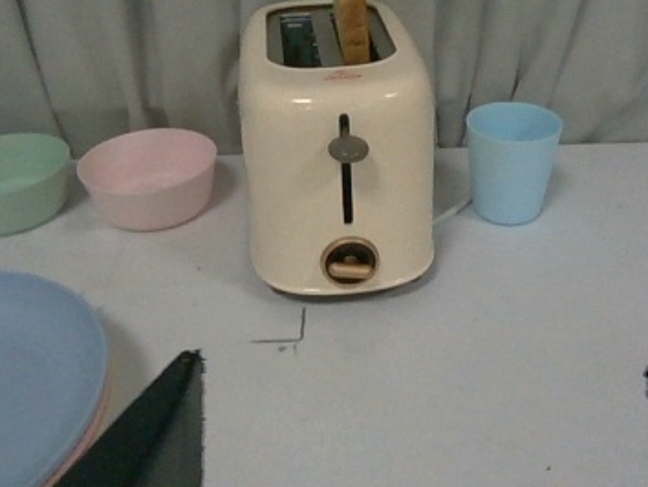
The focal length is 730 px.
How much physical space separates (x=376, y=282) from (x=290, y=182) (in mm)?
95

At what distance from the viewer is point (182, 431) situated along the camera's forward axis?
0.09 meters

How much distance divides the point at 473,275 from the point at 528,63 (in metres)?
0.23

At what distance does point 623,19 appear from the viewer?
622mm

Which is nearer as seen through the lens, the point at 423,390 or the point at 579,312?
the point at 423,390

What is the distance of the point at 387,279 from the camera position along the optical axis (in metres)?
0.51

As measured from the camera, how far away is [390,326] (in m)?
0.50

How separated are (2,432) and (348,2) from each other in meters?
0.35

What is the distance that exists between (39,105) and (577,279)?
497mm

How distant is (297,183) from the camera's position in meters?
0.47

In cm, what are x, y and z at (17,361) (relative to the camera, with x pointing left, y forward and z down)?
(19.7, 47.7, 7.5)

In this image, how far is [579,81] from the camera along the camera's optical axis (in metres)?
0.67

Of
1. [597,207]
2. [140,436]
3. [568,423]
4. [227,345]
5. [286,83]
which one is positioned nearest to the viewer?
[140,436]

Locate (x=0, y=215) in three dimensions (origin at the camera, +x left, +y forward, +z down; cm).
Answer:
(26.8, 60.7, -2.4)

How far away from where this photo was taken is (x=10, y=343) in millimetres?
490

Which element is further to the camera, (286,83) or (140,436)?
(286,83)

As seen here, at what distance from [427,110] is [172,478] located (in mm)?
407

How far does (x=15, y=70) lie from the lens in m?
0.65

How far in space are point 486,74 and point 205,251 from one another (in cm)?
29.8

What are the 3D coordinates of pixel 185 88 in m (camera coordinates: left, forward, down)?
(0.126, 0.659, -0.141)

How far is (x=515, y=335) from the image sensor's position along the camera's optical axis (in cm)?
48.9

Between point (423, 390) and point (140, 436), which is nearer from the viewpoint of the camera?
point (140, 436)

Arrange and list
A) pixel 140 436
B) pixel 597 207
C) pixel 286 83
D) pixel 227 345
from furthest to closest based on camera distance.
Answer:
1. pixel 597 207
2. pixel 227 345
3. pixel 286 83
4. pixel 140 436
